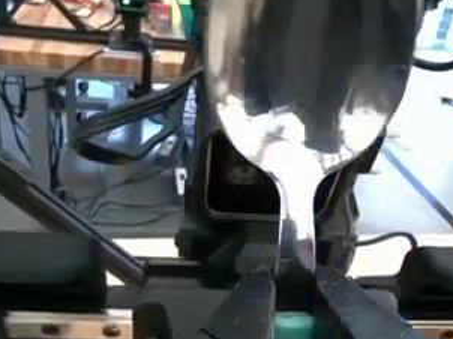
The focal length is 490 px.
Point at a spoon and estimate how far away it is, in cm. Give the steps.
Location: (300, 72)
Endpoints: (212, 105), (398, 105)
Size in the image = 398 - 212 = 186 px
True size ≈ 4.0 cm
Depth = focal length × true size / size in the image = 490 × 4.0 / 186 = 10.5 cm
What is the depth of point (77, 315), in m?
0.164
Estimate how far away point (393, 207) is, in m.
2.779
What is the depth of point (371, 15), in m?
0.099
